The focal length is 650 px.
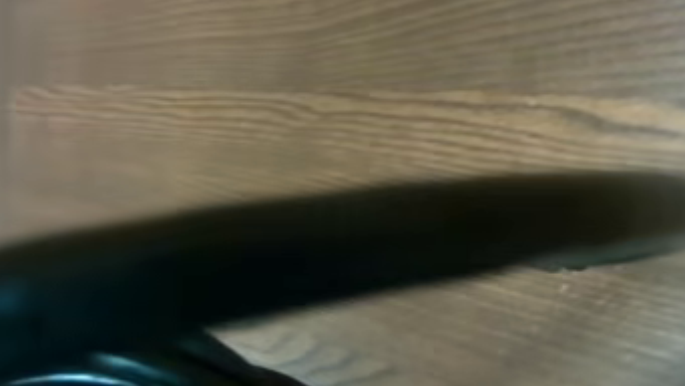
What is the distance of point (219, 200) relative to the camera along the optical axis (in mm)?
518

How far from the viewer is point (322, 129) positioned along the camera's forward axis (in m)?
0.439

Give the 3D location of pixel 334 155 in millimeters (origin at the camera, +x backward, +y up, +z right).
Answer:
(-430, 24, -4)

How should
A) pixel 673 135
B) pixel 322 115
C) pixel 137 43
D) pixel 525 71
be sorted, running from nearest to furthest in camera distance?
pixel 673 135 < pixel 525 71 < pixel 322 115 < pixel 137 43

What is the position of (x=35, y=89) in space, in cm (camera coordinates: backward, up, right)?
(-75.0, 10.8, -32.3)

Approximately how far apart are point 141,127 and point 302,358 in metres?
0.269

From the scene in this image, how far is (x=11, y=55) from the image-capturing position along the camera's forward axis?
79.6cm

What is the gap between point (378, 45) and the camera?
1.331ft

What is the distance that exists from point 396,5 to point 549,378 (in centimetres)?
23.2

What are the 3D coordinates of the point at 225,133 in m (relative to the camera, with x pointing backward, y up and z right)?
(-0.511, 0.044, -0.086)

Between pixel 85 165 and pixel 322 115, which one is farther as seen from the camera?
pixel 85 165

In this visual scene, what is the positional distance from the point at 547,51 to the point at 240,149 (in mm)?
252

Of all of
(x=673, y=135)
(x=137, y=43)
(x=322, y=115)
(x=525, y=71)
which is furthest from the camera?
(x=137, y=43)

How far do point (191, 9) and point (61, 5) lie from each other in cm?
23.3

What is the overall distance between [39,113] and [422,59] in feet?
1.696

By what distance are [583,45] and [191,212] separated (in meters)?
0.344

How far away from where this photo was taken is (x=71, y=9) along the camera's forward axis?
694 mm

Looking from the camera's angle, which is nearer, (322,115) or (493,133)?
(493,133)

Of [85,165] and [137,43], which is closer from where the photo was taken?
[137,43]

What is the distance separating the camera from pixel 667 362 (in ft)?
0.903

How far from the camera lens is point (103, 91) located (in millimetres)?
645

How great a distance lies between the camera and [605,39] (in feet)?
0.994

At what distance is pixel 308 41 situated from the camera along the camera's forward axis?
0.450 m
